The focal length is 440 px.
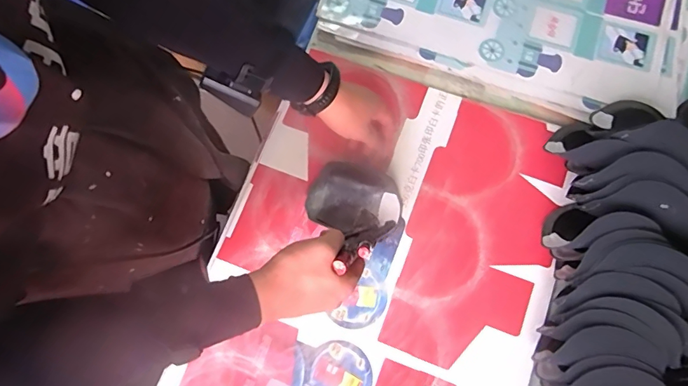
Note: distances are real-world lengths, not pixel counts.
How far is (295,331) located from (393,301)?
144mm

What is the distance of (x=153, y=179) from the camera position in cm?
42.8

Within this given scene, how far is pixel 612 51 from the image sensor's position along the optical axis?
70.6 centimetres

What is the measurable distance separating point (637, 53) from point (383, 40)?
0.405m

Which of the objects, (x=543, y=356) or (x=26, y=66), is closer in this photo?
(x=26, y=66)

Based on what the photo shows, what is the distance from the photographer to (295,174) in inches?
26.27

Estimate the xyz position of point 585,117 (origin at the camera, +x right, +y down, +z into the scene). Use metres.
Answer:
(0.372, -0.116, 0.681)

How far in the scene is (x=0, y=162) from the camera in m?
0.248

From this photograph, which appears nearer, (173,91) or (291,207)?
(173,91)

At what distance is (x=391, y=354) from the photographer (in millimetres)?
609

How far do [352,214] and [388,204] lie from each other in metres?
0.057

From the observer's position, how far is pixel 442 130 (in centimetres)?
68.1

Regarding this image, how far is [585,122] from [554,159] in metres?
0.087

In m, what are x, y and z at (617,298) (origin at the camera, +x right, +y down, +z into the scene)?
(0.327, 0.127, 0.528)

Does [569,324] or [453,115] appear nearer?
[569,324]

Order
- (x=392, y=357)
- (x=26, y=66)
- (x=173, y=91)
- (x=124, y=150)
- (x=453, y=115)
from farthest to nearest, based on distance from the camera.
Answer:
1. (x=453, y=115)
2. (x=392, y=357)
3. (x=173, y=91)
4. (x=124, y=150)
5. (x=26, y=66)

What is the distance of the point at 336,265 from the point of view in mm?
421

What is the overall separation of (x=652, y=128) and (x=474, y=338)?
1.179 ft

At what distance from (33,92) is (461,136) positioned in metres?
0.554

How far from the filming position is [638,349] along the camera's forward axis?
1.699 ft

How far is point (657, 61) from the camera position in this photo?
700 millimetres

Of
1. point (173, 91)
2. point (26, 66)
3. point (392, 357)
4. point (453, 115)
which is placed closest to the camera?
point (26, 66)

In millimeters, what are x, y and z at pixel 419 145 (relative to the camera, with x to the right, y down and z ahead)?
(117, -73, 677)
